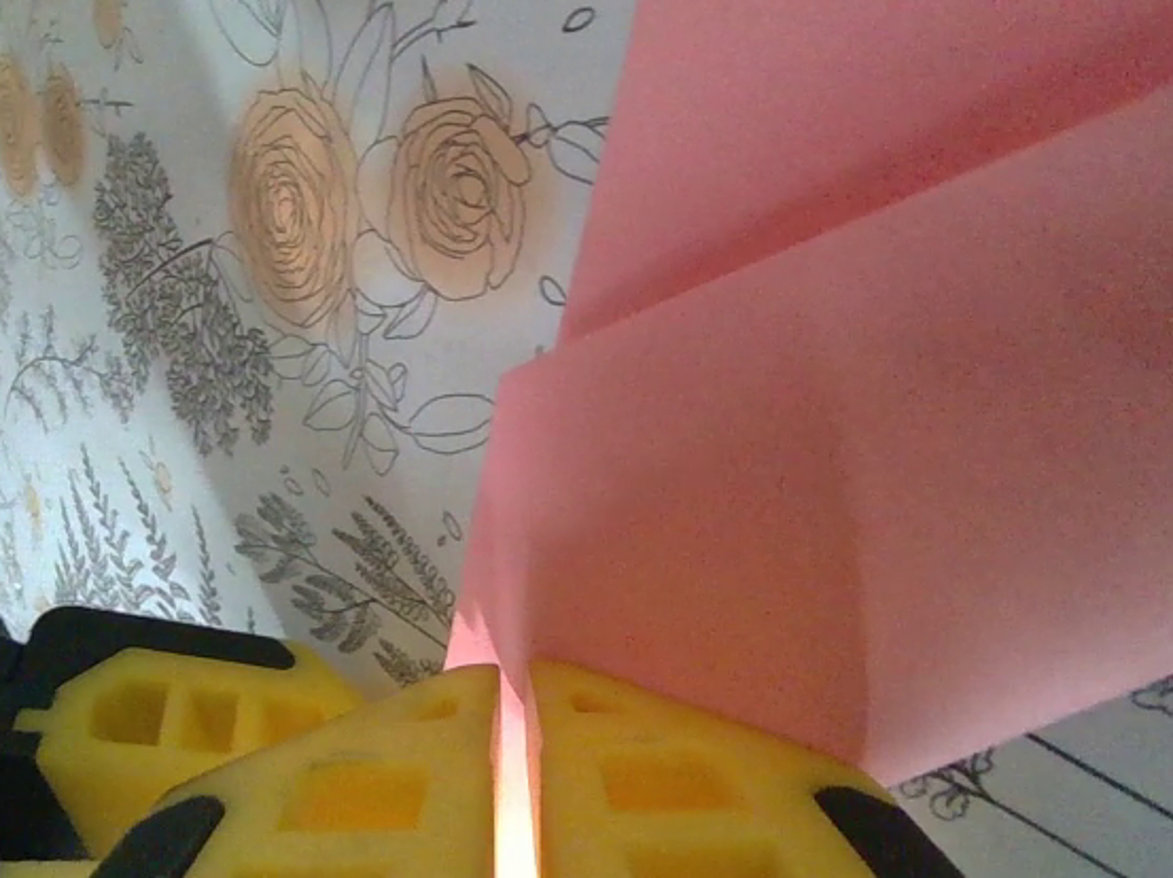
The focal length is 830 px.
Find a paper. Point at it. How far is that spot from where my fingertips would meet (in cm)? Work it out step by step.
Where the fingertips would meet: pixel (515, 700), depth: about 9.3 cm
Paper: pixel (845, 497), depth: about 6.1 cm
Forward = object depth - fingertip depth = 6.1 - 9.3 = -3.2 cm
Right of the fingertips: about 2.4 cm
Down from the fingertips: about -2.7 cm
Distance = sqrt(forward^2 + right^2 + down^2) = sqrt((-3.2)^2 + 2.4^2 + (-2.7)^2) = 4.8 cm
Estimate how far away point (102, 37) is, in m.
0.178
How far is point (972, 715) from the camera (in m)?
0.061
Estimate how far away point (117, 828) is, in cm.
11.9
